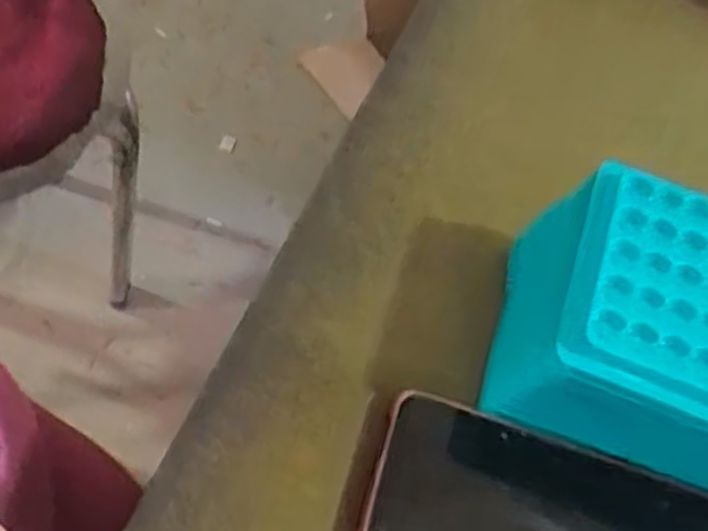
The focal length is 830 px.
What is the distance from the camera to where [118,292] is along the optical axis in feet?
3.54

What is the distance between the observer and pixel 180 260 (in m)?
1.15

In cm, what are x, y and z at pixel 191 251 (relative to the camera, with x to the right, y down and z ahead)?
(-23.2, -2.0, 116.5)

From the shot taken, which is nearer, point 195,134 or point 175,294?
point 175,294

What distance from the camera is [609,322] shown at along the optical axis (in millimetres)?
317

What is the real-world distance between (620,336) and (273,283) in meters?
0.14

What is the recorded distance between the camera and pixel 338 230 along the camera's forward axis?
399 millimetres

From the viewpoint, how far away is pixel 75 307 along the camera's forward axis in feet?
3.55

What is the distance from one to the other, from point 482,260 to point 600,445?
0.10 meters

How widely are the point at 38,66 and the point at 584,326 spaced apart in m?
0.57

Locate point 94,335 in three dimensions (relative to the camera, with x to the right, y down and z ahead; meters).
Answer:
(-0.347, 0.093, 1.071)

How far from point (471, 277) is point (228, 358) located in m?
0.12

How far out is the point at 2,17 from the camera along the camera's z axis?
726mm

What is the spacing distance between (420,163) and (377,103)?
0.05 meters

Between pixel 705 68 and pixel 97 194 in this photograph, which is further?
pixel 97 194

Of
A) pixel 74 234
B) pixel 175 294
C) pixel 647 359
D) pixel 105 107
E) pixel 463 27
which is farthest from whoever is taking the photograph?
pixel 74 234

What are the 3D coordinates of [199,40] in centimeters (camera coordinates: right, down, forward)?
(-26.3, -38.0, 139.4)

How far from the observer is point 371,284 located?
0.39 metres

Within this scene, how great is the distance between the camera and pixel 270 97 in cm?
140.6

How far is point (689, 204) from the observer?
13.70 inches

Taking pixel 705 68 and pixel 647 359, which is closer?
pixel 647 359

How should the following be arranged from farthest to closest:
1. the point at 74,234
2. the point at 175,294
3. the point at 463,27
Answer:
1. the point at 74,234
2. the point at 175,294
3. the point at 463,27

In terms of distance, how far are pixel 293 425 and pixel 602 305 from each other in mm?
128
